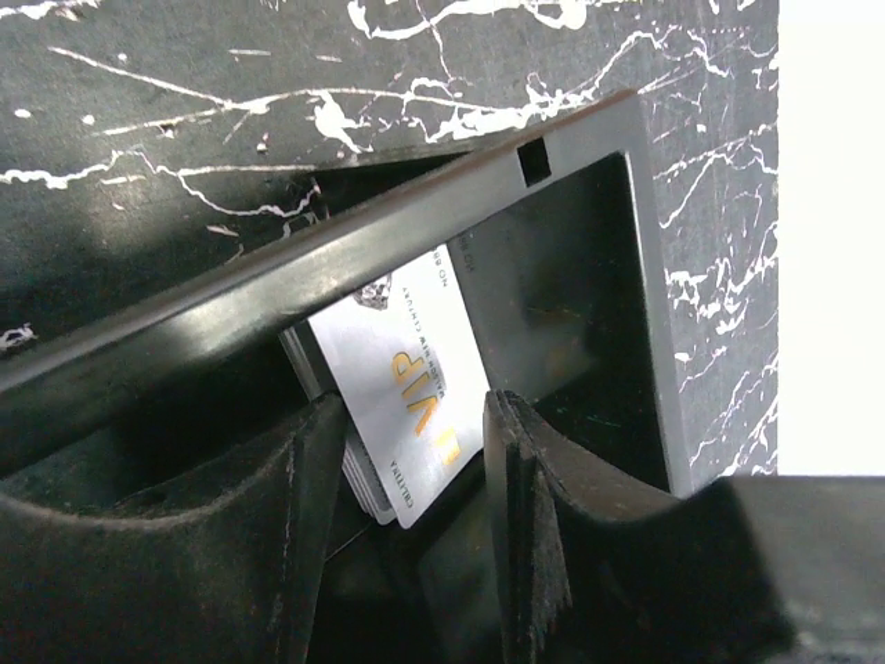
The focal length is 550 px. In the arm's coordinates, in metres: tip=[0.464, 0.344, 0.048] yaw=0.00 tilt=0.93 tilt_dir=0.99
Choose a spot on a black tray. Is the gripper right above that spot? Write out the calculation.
Black tray: pixel (415, 208)
Where the gripper would land: (396, 392)
Gap right in the image ≈ -0.038 m (measured in the arm's xy plane; from this camera angle, the point appears right of the landing spot)
Gap up in the image ≈ 0.045 m
Image right, in the arm's axes = (cos(yaw), sin(yaw)) = (cos(0.00), sin(0.00)) = (1.000, 0.000)
Image up, in the arm's axes = (-sin(yaw), cos(yaw)) = (0.000, 1.000)
Move = gap right * image right + gap up * image up = -0.038 * (1.000, 0.000) + 0.045 * (0.000, 1.000) = (-0.038, 0.045) m
Goal = tip + move = (0.464, 0.344) + (-0.038, 0.045) = (0.426, 0.389) m
Distance to move = sqrt((-0.038)^2 + 0.045^2) = 0.059 m
Lined up (within 0.02 m)? 0.059 >= 0.02, so no
